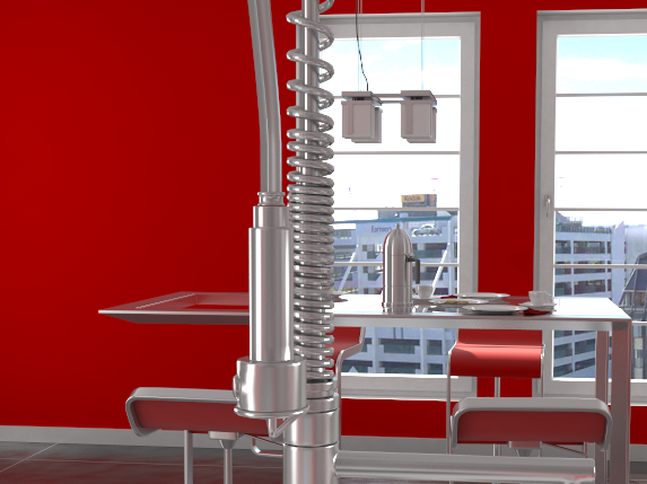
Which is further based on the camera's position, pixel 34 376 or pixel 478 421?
pixel 34 376

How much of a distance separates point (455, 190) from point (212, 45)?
1557 millimetres

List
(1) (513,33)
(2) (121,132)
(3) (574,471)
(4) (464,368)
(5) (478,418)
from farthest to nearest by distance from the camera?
(2) (121,132) > (1) (513,33) > (4) (464,368) > (5) (478,418) > (3) (574,471)

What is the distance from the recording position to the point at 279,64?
18.2 ft

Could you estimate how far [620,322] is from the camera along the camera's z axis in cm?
300

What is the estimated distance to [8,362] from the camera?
19.3 ft

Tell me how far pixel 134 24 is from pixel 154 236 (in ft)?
3.88

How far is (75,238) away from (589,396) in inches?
119

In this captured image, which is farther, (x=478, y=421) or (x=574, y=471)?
(x=478, y=421)

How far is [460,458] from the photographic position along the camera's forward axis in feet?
2.30

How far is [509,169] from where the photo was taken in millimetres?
5331

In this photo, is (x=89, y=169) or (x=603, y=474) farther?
(x=89, y=169)

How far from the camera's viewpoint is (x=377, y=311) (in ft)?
10.6

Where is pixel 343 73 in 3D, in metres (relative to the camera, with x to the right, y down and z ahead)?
(0.12, -0.93, 5.61)

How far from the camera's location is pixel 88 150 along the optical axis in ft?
18.9

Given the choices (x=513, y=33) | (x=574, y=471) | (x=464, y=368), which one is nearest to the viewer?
(x=574, y=471)

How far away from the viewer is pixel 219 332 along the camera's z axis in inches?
223

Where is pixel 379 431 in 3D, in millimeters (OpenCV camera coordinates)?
(312, 1050, 5501)

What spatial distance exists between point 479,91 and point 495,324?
8.58 ft

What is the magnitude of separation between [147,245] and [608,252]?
256cm

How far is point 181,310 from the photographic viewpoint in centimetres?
328

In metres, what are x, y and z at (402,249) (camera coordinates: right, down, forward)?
(0.27, 0.03, 3.45)

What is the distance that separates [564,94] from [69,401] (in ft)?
10.8
